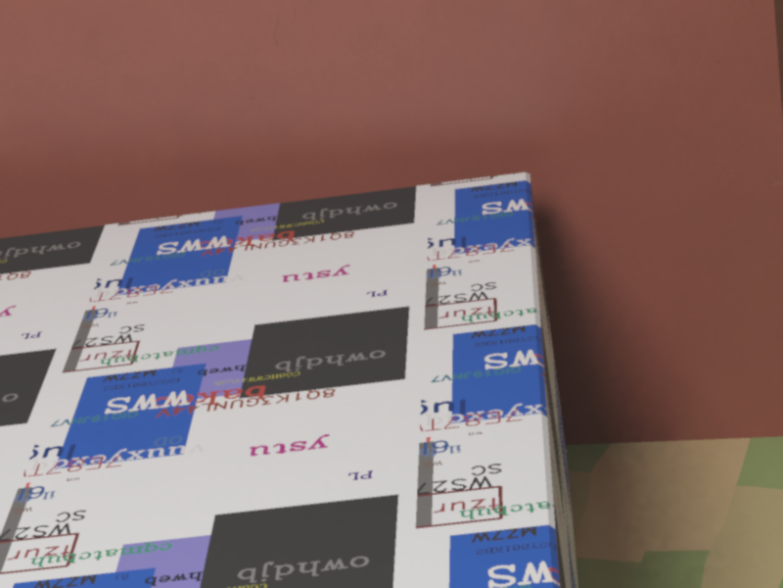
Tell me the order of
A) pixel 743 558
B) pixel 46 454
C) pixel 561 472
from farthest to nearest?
pixel 743 558 > pixel 561 472 > pixel 46 454

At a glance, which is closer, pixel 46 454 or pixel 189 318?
pixel 46 454

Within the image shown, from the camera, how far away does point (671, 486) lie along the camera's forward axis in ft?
1.35

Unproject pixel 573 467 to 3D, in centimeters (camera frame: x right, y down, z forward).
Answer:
(3.7, 3.5, 42.3)

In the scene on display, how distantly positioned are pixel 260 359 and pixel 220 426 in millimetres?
22

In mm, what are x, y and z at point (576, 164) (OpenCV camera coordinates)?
(36, -25, 403)

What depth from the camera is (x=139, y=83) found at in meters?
0.41

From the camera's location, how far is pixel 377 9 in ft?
1.30

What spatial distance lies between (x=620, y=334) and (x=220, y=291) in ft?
0.30

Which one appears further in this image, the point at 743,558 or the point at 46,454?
the point at 743,558

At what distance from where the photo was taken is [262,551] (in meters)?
0.28

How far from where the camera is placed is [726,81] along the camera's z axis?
0.39m

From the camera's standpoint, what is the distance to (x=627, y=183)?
0.40 m

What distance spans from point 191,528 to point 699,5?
15.2 cm

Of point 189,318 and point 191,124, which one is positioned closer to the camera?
point 189,318

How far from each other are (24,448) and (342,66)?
0.377 ft

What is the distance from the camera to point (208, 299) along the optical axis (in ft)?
1.19

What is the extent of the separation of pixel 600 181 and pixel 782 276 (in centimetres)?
4.0

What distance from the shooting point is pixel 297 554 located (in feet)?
0.93

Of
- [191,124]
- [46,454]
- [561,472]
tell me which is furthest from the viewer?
[191,124]

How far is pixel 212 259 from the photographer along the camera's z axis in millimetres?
379

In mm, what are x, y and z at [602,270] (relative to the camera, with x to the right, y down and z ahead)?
(42, -5, 412)

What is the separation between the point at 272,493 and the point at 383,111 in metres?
0.12
